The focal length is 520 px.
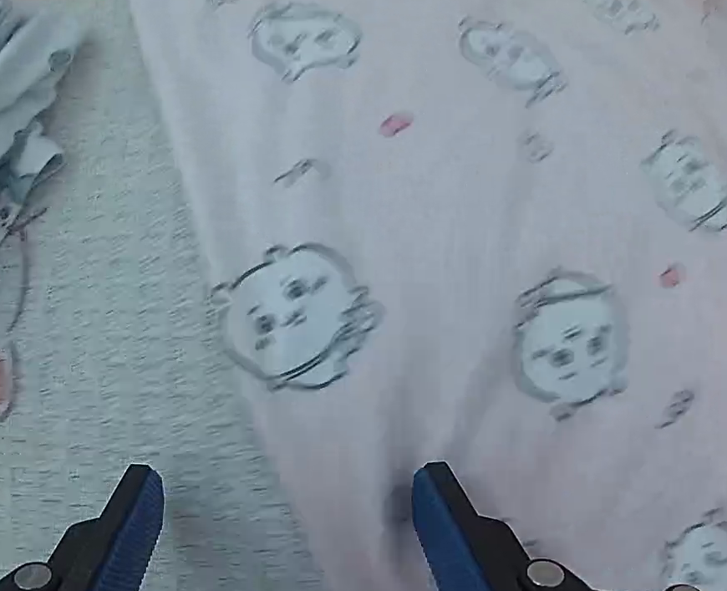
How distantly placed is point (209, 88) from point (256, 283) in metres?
0.08

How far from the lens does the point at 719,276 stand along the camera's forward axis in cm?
15.5

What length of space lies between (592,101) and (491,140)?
54 millimetres

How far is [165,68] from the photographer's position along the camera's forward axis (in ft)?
0.57

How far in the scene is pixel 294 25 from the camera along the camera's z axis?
0.605 feet

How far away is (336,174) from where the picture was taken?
0.516 ft

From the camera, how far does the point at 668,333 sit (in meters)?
0.15

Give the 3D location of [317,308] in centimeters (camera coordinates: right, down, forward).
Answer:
(-1.2, 0.3, 14.2)

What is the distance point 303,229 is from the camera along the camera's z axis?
0.492ft

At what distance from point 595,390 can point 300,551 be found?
0.307ft

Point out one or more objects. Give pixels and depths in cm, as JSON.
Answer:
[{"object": "pink garment", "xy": [503, 204], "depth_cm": 15.7}]

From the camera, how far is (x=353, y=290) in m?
0.14

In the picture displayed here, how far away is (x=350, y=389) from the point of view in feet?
0.44

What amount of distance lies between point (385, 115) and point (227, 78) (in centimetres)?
5.9

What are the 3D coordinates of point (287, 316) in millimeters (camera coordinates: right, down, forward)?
(-21, 6, 140)
